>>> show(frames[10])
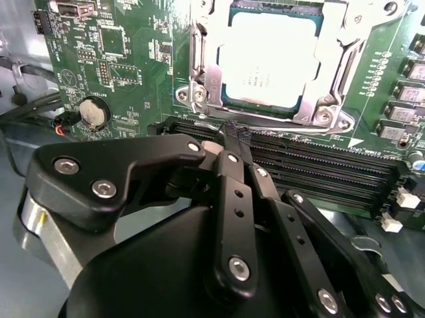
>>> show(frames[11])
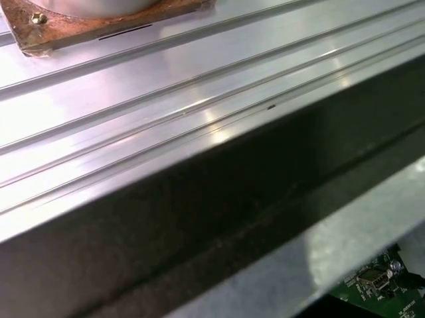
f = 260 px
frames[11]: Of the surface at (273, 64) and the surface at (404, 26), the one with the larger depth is the surface at (404, 26).
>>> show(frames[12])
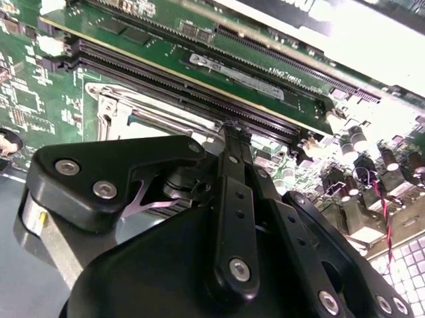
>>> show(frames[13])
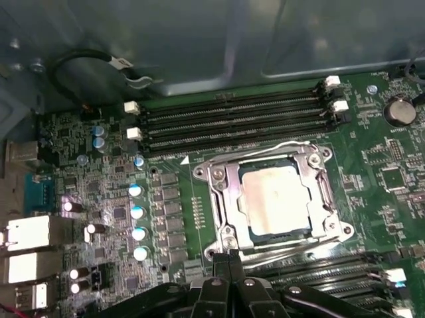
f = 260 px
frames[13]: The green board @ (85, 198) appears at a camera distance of 18 cm.
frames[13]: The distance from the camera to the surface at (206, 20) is 14 cm.
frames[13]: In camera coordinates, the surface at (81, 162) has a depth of 19 cm.
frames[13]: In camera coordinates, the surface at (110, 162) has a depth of 19 cm.
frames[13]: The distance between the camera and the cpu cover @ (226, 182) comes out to 18 cm.
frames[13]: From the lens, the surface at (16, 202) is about 16 cm away.
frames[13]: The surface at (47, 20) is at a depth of 13 cm.
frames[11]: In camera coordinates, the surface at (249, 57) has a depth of 23 cm.
